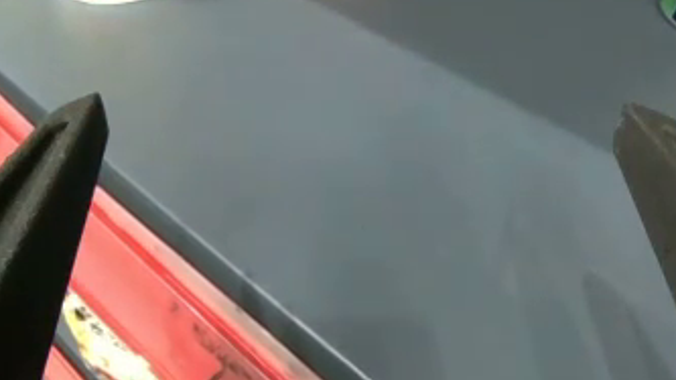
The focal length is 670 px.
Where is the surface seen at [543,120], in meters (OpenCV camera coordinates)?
(0.080, -0.027, 0.262)

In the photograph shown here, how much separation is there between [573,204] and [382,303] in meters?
0.08

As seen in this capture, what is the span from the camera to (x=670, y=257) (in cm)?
10.9

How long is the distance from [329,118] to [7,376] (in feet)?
0.61

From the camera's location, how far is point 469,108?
0.26m

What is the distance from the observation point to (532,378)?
0.19 meters

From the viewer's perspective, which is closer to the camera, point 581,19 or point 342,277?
point 342,277

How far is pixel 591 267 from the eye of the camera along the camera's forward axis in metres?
0.22

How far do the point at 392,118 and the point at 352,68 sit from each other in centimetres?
3.4

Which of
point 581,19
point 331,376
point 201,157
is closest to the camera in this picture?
point 331,376

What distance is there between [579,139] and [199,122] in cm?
14.5

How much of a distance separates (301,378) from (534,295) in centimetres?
7.7

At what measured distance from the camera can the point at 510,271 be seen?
0.710 ft

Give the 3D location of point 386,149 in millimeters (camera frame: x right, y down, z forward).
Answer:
(18, -16, 248)

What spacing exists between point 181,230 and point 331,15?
13.2cm

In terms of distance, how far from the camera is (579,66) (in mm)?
284

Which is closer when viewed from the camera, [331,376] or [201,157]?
[331,376]

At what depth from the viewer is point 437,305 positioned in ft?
0.68

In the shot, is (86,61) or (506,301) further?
(86,61)

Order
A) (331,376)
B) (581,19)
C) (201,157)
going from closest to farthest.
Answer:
(331,376) → (201,157) → (581,19)

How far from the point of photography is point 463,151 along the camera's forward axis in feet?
0.82

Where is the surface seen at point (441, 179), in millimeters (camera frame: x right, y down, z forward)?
(37, -4, 240)

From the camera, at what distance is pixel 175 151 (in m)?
0.24
